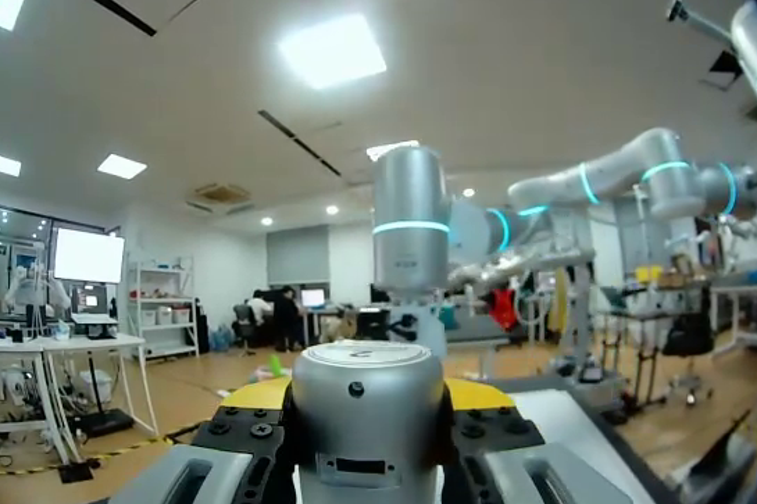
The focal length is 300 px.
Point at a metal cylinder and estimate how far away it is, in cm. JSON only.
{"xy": [411, 229], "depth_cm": 34.0}
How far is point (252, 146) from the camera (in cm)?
284.0
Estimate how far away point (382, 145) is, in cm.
313.2
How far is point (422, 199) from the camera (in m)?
0.346
